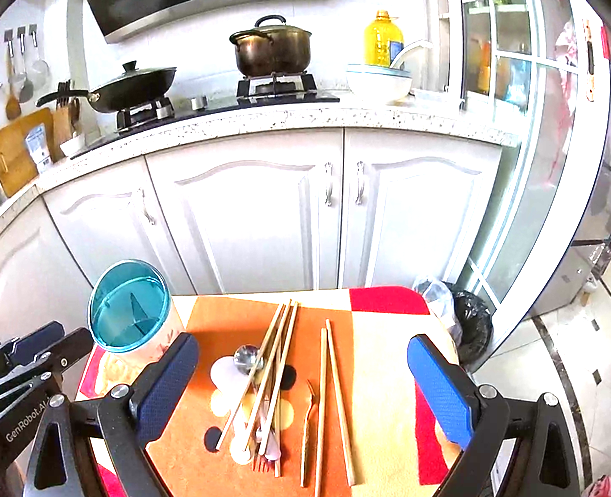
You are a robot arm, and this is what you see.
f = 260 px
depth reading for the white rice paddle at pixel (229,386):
28.2 cm
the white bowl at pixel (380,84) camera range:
43.8 cm
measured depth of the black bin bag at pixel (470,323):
64.9 cm
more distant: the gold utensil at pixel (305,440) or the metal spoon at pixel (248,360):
the metal spoon
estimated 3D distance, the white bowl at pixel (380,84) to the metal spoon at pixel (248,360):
55.1 cm
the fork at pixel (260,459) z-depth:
21.7 cm
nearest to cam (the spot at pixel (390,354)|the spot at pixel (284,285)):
the spot at pixel (390,354)
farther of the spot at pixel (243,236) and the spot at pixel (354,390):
the spot at pixel (243,236)
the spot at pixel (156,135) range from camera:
42.9 cm
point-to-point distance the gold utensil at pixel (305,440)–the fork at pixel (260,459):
5.8 cm
